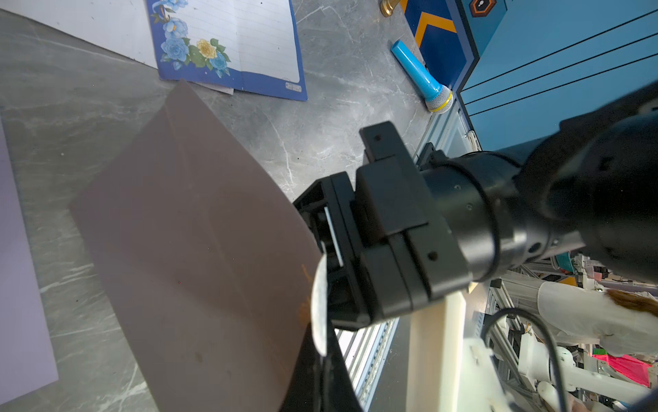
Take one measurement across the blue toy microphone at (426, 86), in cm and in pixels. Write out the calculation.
Real size ≈ 16.0 cm
Edge pixels: (393, 53), (449, 109)
Size in the image = √((449 − 393)² + (109 − 53)²) = 79 px
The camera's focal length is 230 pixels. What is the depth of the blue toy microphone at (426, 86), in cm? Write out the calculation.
Depth = focal length × real size ÷ size in the image = 230 × 16.0 ÷ 79 = 46.6 cm
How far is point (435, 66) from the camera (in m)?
0.59
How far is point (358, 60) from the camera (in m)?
0.38
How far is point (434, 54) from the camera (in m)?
0.58
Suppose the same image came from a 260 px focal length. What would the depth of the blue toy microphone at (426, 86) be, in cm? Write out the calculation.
Depth = focal length × real size ÷ size in the image = 260 × 16.0 ÷ 79 = 52.7 cm
